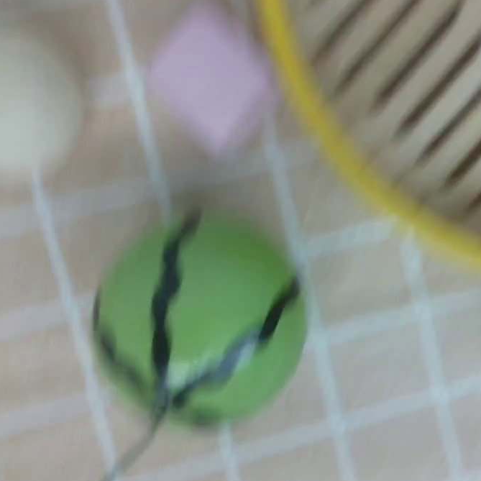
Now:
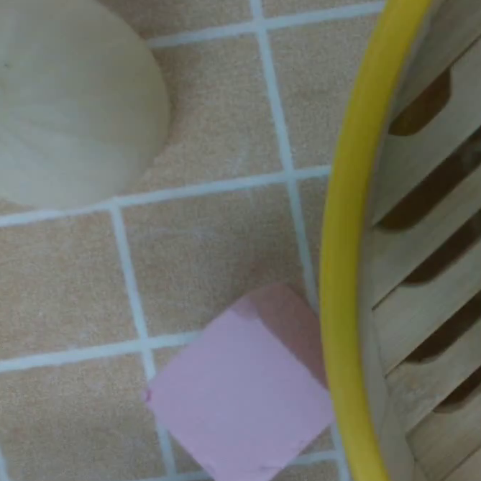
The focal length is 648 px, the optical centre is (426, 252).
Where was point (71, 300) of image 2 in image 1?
[78, 70]
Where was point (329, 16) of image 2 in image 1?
out of view
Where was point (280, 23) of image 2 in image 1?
out of view
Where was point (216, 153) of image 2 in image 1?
out of view
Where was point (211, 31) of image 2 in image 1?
out of view
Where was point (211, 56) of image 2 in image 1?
out of view
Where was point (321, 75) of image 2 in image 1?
out of view
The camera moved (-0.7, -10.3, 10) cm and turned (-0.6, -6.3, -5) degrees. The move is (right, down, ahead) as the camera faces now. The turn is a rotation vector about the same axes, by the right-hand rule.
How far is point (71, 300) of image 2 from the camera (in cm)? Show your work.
In image 1: (78, 70)
Lens distortion: small
Without the rotation = (78, 70) rotated by (0.6, 6.3, 5) degrees = (180, 46)
Parallax in y = 46 - 300 = -254 px
Pixels from centre = 46 - 252 = -206 px
Depth = (focal length * move down - pixels from centre * move ahead) / parallax = (648 * (-10.3) - (-206) * 10) / (-254) = (-6674.4 - (-2060)) / (-254) = -4614.4 / (-254) = 18.2 cm
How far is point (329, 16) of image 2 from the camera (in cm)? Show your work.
In image 1: out of view, so can't triangulate
Depth by eye ≈ 17.5 cm
